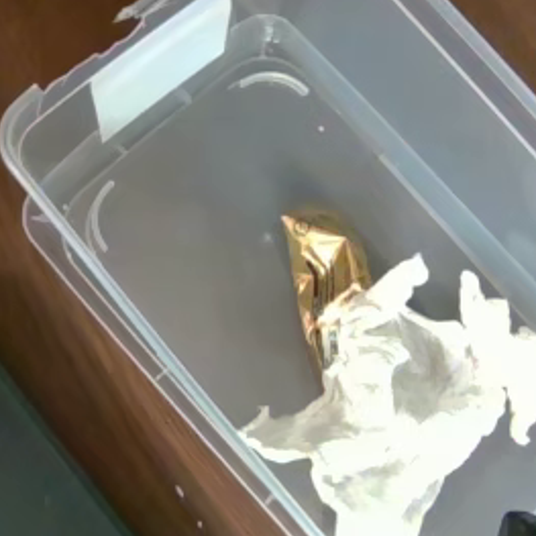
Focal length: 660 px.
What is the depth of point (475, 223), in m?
0.363
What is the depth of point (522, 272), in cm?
36.1
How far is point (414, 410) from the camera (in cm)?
30.3
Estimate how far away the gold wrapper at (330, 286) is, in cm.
33.9
